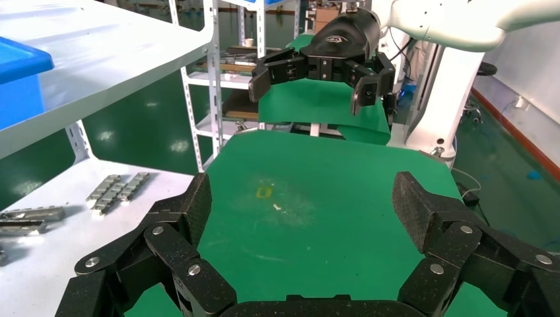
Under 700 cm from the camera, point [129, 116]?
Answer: yes
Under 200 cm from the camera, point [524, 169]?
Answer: no
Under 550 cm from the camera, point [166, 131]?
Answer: yes
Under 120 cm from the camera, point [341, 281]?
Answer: yes
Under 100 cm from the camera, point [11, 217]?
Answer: yes
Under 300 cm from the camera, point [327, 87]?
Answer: yes
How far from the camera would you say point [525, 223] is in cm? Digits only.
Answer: 203
